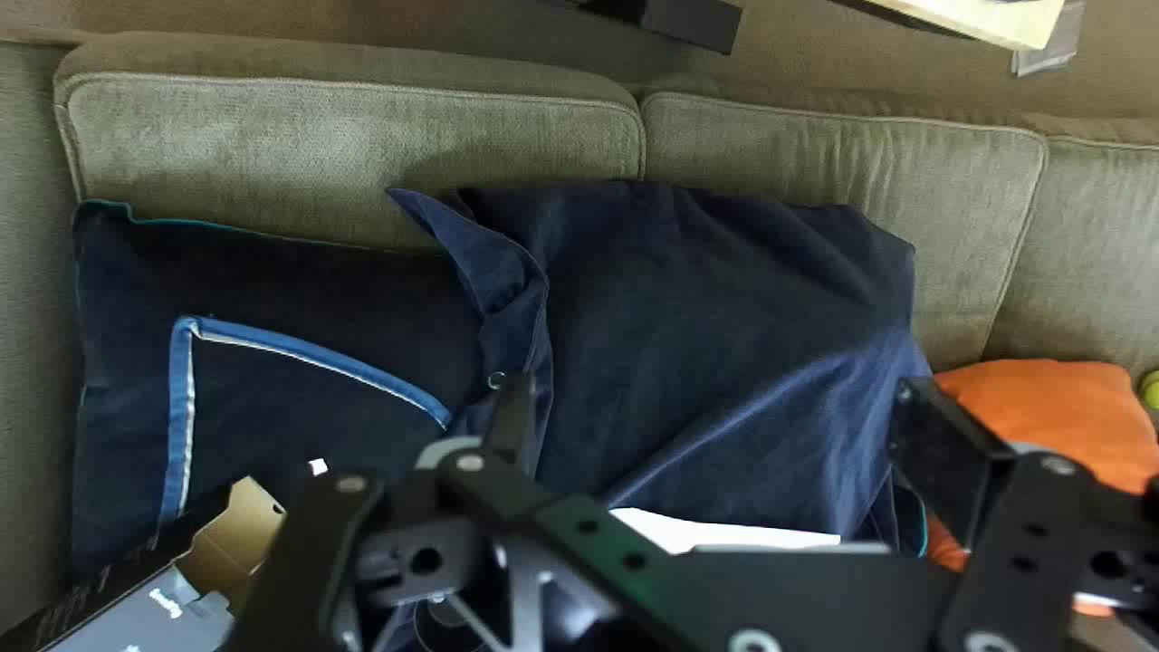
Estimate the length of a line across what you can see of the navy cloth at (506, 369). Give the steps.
True size ≈ 78.9 cm
Edges: (86, 382), (922, 357)
Size in the image = sqrt((922 - 86)^2 + (382 - 357)^2) = 836 px
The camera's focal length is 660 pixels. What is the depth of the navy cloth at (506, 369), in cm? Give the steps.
Depth = focal length * true size / size in the image = 660 * 78.9 / 836 = 62.3 cm
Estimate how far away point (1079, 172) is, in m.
0.895
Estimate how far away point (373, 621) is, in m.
0.107
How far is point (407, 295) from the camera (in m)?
0.640
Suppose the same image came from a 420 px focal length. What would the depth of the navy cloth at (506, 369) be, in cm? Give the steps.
Depth = focal length * true size / size in the image = 420 * 78.9 / 836 = 39.6 cm
